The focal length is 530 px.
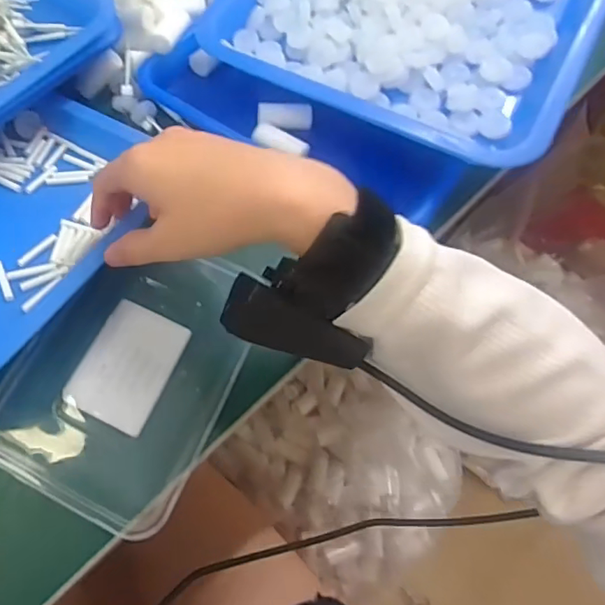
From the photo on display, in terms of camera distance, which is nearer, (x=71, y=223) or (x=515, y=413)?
(x=515, y=413)

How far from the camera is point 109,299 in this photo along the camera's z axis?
0.32m

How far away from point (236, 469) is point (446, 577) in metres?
0.45

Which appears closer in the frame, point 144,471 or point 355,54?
point 144,471

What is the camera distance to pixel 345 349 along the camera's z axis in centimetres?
28.1

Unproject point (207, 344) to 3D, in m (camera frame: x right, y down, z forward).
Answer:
(-0.061, 0.025, 0.325)

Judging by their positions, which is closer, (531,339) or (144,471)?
(531,339)

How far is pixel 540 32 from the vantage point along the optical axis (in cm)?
43.3

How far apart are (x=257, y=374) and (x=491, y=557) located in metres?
0.70

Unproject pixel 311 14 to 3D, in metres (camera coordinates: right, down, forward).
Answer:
(0.004, -0.234, 0.419)

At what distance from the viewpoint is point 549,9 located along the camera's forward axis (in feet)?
1.54

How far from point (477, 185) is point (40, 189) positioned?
32.0 cm

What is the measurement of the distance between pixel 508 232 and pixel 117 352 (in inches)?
27.01

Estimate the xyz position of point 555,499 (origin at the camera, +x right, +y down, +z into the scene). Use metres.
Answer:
(0.104, 0.083, 0.272)

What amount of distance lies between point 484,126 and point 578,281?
0.67 m

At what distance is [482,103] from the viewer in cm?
40.9

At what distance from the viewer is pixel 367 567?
2.383 ft

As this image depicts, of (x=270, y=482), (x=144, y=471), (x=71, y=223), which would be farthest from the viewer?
(x=270, y=482)

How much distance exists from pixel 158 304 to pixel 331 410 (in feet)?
1.37

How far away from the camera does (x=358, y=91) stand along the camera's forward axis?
0.40 meters

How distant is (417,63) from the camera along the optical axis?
16.17 inches

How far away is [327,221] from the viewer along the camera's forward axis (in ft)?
0.77

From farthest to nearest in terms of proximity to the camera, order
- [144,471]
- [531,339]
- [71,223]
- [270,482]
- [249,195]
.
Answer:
[270,482] → [71,223] → [144,471] → [531,339] → [249,195]
